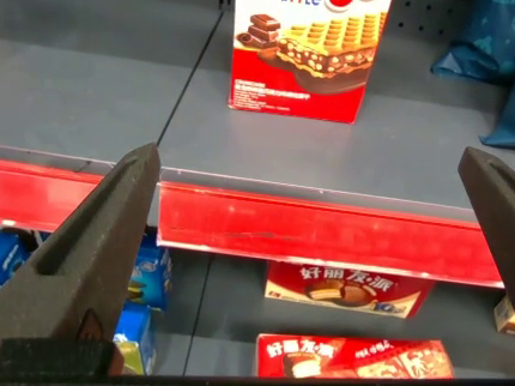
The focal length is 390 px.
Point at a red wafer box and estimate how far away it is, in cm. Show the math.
Pixel: (295, 356)
Edges: (256, 355), (449, 362)
Size in pixels = √((449 - 256)² + (362 - 355)²) = 193 px
Actual size ≈ 25.7 cm
Depth = focal length · actual size / size in pixels = 390 · 25.7 / 193 = 51.9 cm
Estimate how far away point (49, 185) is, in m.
0.234
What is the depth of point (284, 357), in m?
0.492
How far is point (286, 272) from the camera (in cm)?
64.2
